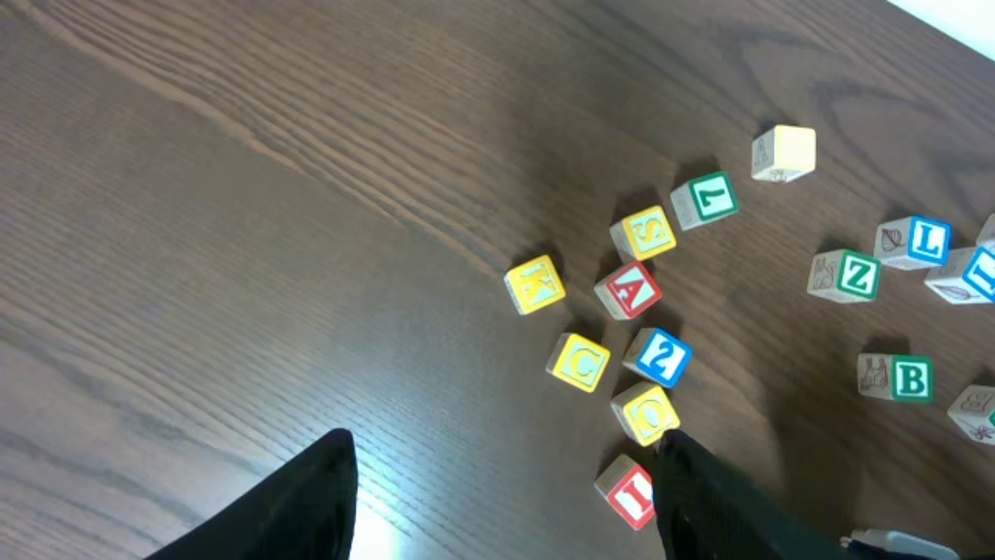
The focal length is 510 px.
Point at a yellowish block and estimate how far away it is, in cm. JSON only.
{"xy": [641, 405], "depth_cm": 32.7}
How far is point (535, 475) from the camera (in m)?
0.347
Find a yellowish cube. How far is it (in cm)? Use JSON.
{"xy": [785, 145], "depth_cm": 35.1}
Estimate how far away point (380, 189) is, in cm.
35.7
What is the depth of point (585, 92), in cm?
37.6
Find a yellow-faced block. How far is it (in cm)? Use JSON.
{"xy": [534, 285], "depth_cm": 32.9}
